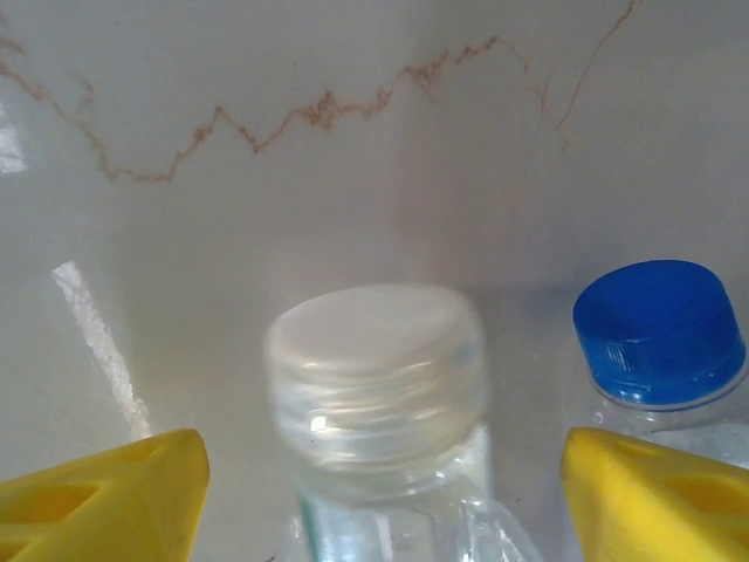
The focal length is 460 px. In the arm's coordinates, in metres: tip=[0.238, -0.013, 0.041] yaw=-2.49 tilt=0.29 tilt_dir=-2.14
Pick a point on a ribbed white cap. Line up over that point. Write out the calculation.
Ribbed white cap: pixel (378, 365)
Spot straight below the gripper: (366, 412)
Gap right in the picture ≈ 0.003 m
Gap up in the picture ≈ 0.011 m
Picture right, in the arm's axes = (cos(yaw), sin(yaw)) = (cos(-2.49), sin(-2.49)) = (-0.795, -0.606)
Picture up, in the arm's axes = (-sin(yaw), cos(yaw)) = (0.606, -0.795)
Move = gap right · picture right + gap up · picture up = 0.003 · (-0.795, -0.606) + 0.011 · (0.606, -0.795) = (0.004, -0.011) m
Target = tip + move = (0.238, -0.013) + (0.004, -0.011) = (0.242, -0.024) m
Length of the move = √(0.004² + (-0.011)²) = 0.012 m
Lined up already (within 0.02 m)? 0.012 < 0.02, so yes
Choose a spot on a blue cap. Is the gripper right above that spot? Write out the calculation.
Blue cap: pixel (657, 327)
Spot straight below the gripper: (366, 412)
Gap right in the picture ≈ 0.054 m
Gap up in the picture ≈ 0.024 m
Picture right, in the arm's axes = (cos(yaw), sin(yaw)) = (cos(-2.49), sin(-2.49)) = (-0.795, -0.606)
Picture up, in the arm's axes = (-sin(yaw), cos(yaw)) = (0.606, -0.795)
Move = gap right · picture right + gap up · picture up = 0.054 · (-0.795, -0.606) + 0.024 · (0.606, -0.795) = (-0.028, -0.052) m
Target = tip + move = (0.238, -0.013) + (-0.028, -0.052) = (0.210, -0.065) m
Length of the move = √((-0.028)² + (-0.052)²) = 0.059 m
Lined up (within 0.02 m)? 0.059 ≥ 0.02, so no
